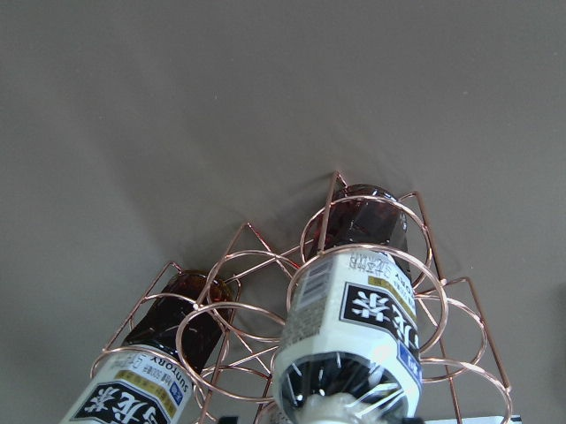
> Compute the norm of the vector from the point at 355,264 to the point at 19,151. (Unit: mm)
They're about 306 mm apart.
> distance from the point at 292,195 to the point at 265,252 in mm?
Somewhere around 58 mm.
> Is the point at 292,195 at less than 200 mm from the camera? Answer yes or no.
no
> Camera-to-point at 54,146 range in mm?
333 mm or so.
> Please report the distance between the lens and the point at 19,151. (Unit: mm)
Somewhere near 341 mm.
> Tell me how far into the scene the point at 167,142 sits, measured from the camera. (Unit: mm)
Its depth is about 314 mm.
> How far is the point at 355,264 from me, looking through this camera in mm?
185 mm from the camera.
